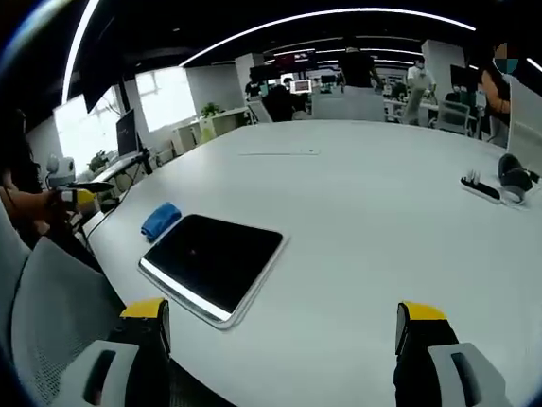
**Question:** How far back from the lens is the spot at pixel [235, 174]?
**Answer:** 540 mm

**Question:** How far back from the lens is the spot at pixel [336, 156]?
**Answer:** 531 mm

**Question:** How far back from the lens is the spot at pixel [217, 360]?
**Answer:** 147 mm

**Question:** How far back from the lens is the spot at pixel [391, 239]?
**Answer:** 242 mm

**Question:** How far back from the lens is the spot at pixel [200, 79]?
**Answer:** 4509 mm

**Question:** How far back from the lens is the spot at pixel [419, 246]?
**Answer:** 218 mm

